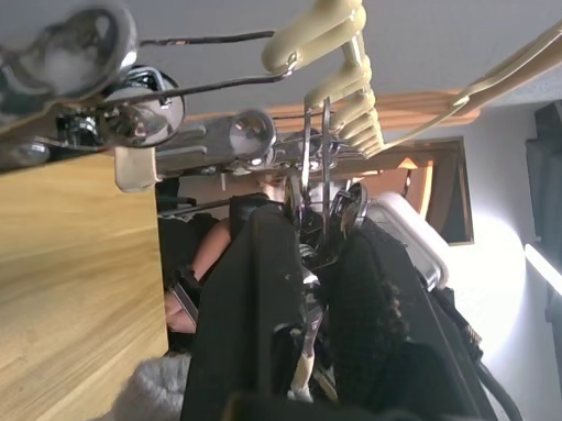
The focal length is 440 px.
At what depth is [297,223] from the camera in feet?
0.292

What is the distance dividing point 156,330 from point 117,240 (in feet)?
0.412

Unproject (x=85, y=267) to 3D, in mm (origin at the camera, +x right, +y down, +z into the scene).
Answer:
(-199, 58, 441)

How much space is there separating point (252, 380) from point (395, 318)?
0.024 m

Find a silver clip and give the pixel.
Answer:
[352,205]

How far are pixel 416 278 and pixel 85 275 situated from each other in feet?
1.407

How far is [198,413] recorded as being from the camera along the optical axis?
66mm

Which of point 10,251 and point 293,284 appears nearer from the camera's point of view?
point 293,284

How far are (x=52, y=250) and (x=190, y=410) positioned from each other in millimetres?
390

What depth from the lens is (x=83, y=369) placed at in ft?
1.325

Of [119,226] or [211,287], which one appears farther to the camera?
[119,226]

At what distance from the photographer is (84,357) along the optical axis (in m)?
0.409

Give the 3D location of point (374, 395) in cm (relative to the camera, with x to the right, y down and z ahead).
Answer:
(1.5, 2.9, 6.9)

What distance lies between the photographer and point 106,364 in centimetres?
43.7

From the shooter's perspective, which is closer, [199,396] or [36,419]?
[199,396]

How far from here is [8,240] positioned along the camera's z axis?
0.357 meters

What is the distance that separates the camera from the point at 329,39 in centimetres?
10.0

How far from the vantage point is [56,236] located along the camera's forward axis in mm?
413
